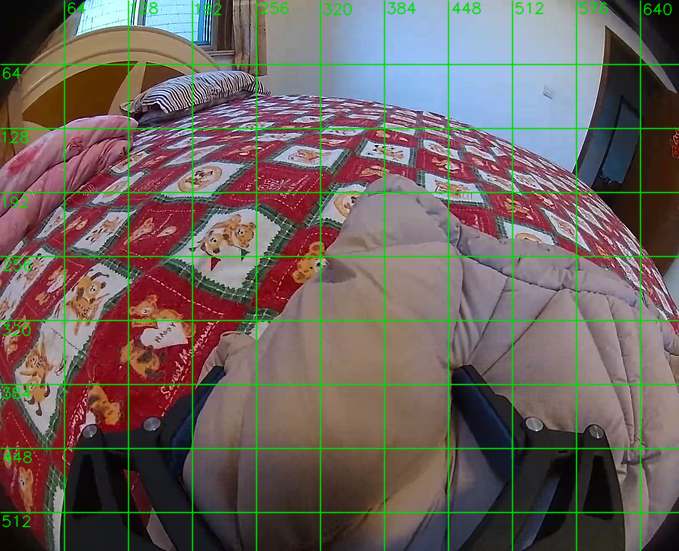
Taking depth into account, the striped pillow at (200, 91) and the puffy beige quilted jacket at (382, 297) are 108.3 centimetres apart.
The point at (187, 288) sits 15.4 centimetres from the camera.
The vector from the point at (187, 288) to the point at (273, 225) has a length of 8.9 centimetres.
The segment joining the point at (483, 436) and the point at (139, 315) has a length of 19.1 centimetres.
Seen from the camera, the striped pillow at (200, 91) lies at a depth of 65.1 centimetres.
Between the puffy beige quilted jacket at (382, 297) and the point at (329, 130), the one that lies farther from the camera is the point at (329, 130).
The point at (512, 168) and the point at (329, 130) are 40.4 centimetres apart.
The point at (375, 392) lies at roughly 7.7 centimetres from the camera.
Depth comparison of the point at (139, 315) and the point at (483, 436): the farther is the point at (139, 315).
